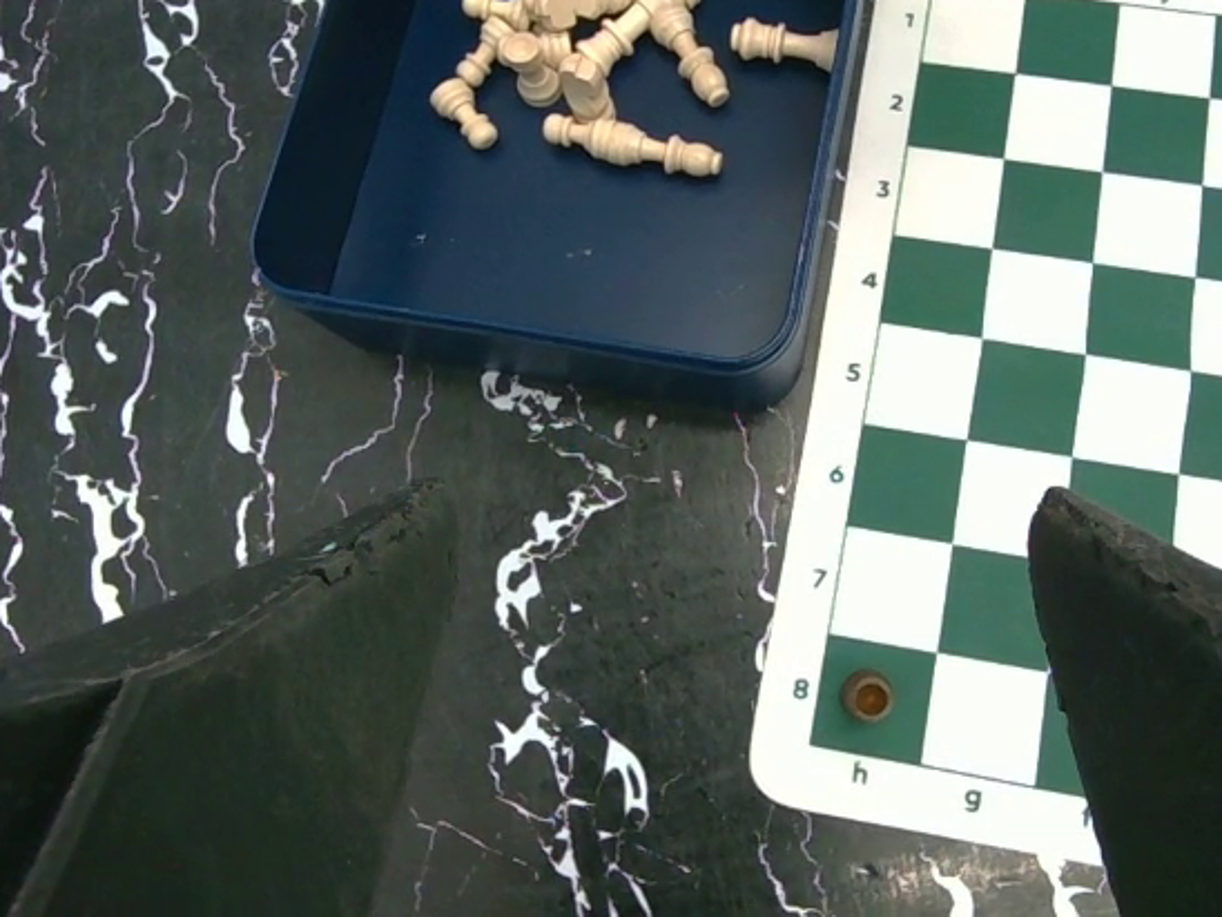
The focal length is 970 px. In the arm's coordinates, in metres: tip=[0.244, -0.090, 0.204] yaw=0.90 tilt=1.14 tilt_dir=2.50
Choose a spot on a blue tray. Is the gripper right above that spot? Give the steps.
Blue tray: pixel (527, 259)
Spot straight below the gripper: (776, 585)
Offset right in the image ≈ -0.095 m
Offset up in the image ≈ 0.121 m
Image right, in the arm's axes = (cos(yaw), sin(yaw)) = (cos(0.90), sin(0.90)) = (0.622, 0.783)
Image up, in the arm's axes = (-sin(yaw), cos(yaw)) = (-0.783, 0.622)
Move = offset right × image right + offset up × image up = -0.095 × (0.622, 0.783) + 0.121 × (-0.783, 0.622) = (-0.154, 0.001) m
Goal = tip + move = (0.244, -0.090) + (-0.154, 0.001) = (0.090, -0.089) m
Distance to move = √((-0.154)² + 0.001²) = 0.154 m
Lined up (within 0.02 m)? 0.154 ≥ 0.02, so no
